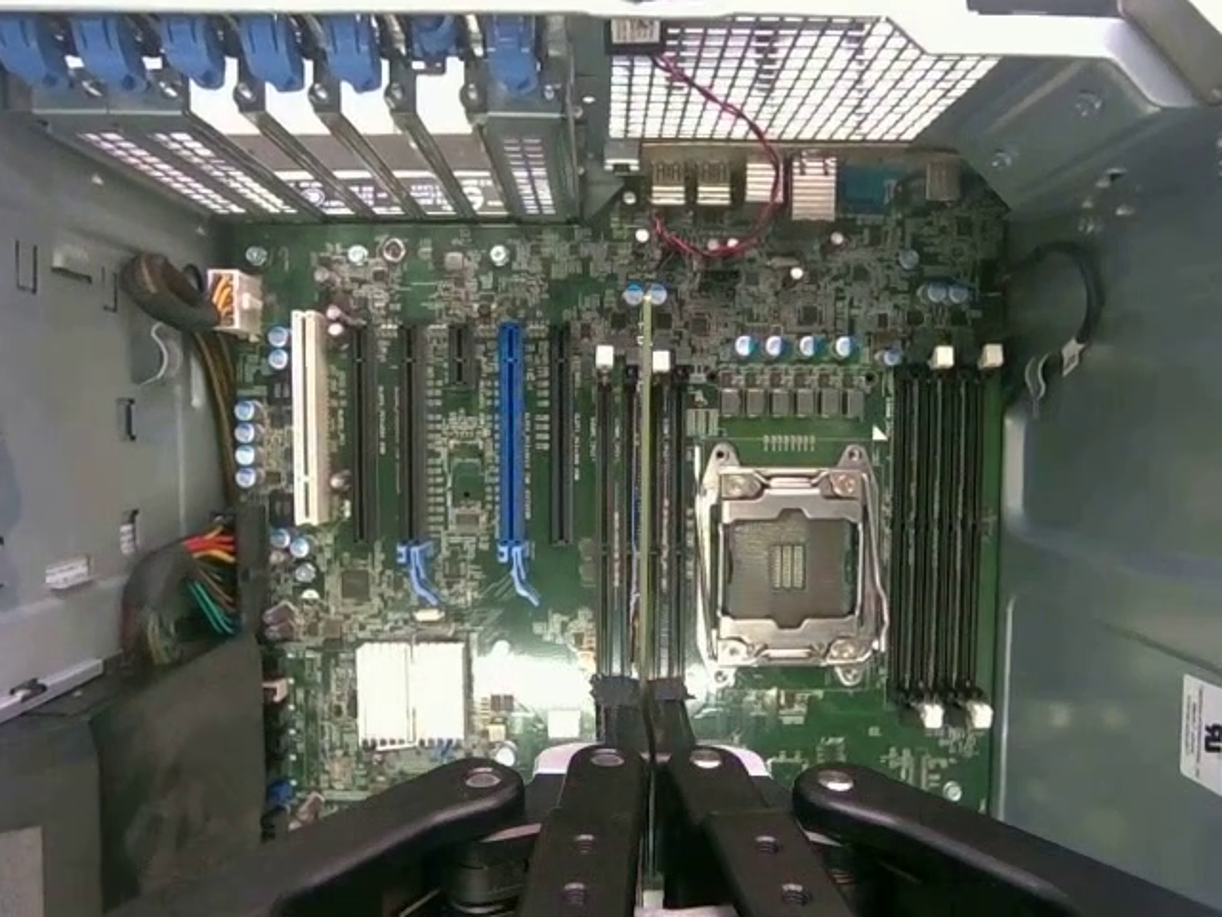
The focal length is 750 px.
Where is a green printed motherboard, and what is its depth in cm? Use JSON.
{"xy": [566, 453], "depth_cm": 31.5}
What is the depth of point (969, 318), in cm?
31.7
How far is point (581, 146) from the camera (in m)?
0.274
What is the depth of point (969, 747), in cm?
32.6
